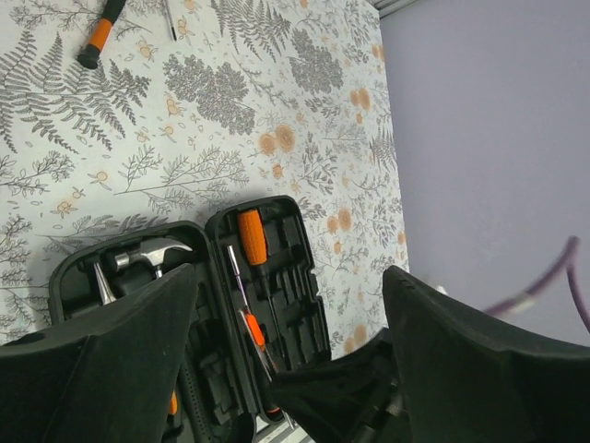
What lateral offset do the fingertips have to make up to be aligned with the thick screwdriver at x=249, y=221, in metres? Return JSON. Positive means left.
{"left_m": 0.050}

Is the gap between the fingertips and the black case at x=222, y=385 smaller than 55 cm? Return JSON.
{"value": true}

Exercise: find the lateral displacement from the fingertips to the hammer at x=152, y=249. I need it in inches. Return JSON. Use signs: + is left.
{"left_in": 4.9}

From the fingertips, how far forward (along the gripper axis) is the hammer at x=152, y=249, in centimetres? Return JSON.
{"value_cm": 10.8}

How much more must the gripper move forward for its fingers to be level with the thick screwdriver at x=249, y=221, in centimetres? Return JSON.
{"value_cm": 18.4}

